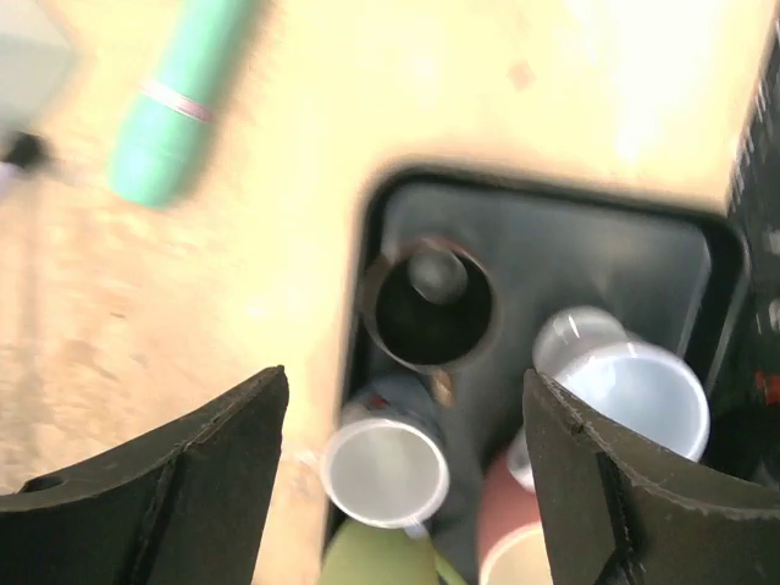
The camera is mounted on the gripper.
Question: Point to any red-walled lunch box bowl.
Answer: not in this picture

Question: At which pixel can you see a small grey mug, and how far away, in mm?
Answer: (386, 469), 306mm

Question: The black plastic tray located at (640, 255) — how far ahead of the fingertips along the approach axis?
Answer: 167mm

